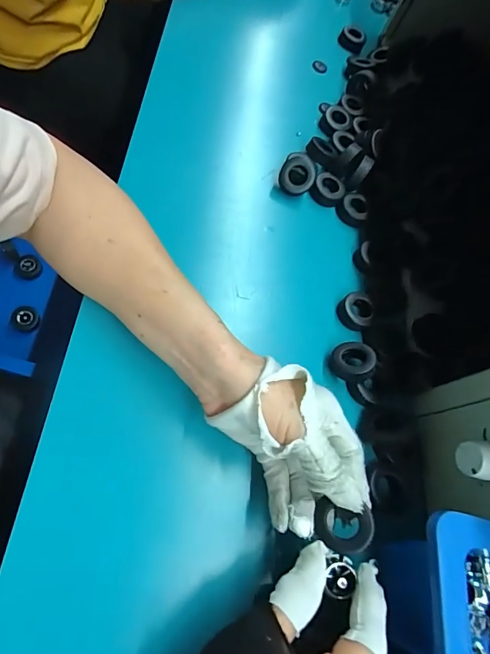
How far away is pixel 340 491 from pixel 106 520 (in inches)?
7.19

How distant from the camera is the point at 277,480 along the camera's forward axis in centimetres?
27.5

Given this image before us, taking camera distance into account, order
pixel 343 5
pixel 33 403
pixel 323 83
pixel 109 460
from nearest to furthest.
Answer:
pixel 109 460 → pixel 33 403 → pixel 323 83 → pixel 343 5

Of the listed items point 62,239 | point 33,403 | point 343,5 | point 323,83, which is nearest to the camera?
point 62,239

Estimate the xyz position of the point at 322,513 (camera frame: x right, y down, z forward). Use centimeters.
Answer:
(5.0, 12.6, 26.0)

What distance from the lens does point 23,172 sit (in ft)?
0.814

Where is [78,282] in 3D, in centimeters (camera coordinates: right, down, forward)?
(-13.3, -3.4, 29.1)

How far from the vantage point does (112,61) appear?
2.256 ft

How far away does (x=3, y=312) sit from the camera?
0.534m

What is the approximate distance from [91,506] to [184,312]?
0.583ft

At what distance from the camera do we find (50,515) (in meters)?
0.279

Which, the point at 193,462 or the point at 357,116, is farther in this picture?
the point at 357,116

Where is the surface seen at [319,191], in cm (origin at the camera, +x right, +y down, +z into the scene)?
(7.9, -14.7, 43.6)

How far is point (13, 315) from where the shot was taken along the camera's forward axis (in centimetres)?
53.3

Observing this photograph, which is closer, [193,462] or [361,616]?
[361,616]

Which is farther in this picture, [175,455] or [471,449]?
[175,455]

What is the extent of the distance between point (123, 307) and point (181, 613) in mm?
226

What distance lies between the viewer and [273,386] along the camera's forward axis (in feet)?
0.810

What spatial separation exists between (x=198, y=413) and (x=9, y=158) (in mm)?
236

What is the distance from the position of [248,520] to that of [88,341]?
19.6cm

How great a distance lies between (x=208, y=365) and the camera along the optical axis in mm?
255

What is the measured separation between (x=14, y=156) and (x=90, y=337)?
5.54 inches

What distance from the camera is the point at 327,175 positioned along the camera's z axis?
44.7 centimetres
